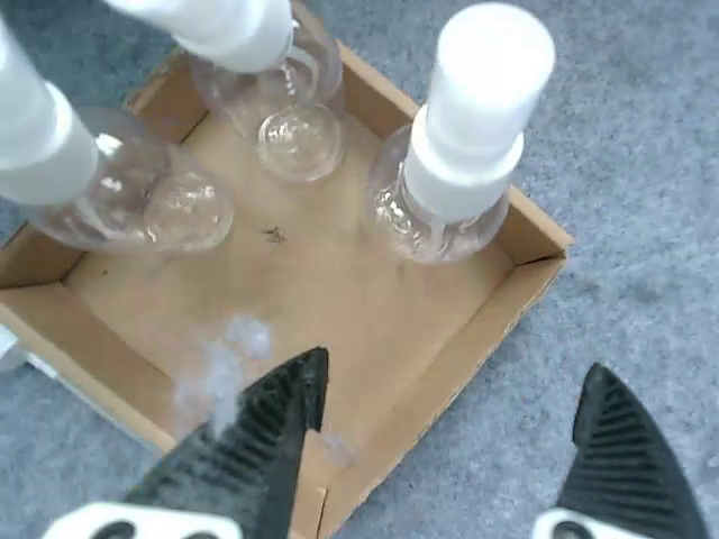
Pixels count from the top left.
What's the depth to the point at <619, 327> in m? 0.227
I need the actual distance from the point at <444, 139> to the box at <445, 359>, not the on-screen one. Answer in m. 0.135
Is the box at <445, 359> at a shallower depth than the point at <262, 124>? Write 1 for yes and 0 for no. 0
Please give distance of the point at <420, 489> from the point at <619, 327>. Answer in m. 0.114
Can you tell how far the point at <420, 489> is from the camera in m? 0.224
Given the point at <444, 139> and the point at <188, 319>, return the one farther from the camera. point at <188, 319>
